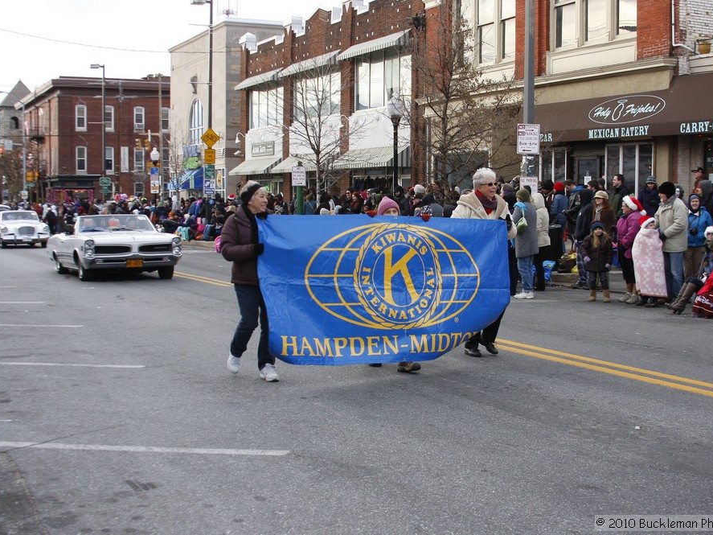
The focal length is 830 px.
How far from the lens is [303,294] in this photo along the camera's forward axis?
778cm

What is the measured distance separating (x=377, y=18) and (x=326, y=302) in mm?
28271

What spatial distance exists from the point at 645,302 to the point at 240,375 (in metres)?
8.37

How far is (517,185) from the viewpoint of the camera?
66.1ft

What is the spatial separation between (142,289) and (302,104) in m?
20.8

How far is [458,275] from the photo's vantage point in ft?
27.2

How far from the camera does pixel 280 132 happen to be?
141ft

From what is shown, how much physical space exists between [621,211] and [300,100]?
80.0 ft

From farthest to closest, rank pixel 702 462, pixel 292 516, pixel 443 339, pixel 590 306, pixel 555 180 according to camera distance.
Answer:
pixel 555 180 > pixel 590 306 > pixel 443 339 > pixel 702 462 > pixel 292 516

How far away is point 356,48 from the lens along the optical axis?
34695 mm

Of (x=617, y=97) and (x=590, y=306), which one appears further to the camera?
(x=617, y=97)

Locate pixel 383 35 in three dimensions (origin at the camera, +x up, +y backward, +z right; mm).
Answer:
(9369, -33673, 1074)

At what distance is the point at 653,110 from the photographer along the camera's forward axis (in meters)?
20.9

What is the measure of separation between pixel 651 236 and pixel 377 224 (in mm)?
7394

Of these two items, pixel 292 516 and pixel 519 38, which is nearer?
pixel 292 516

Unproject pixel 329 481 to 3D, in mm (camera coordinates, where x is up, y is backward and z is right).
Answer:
(-1316, -5130, -168)

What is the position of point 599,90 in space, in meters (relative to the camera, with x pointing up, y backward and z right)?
(4.90, -22.94, 6.73)

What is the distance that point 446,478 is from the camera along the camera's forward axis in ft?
16.9

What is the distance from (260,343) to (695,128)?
15.0m

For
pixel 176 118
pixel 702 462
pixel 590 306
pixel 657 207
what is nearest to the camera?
pixel 702 462

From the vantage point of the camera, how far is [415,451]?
572 cm

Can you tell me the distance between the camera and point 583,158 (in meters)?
24.0

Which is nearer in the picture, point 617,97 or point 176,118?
point 617,97
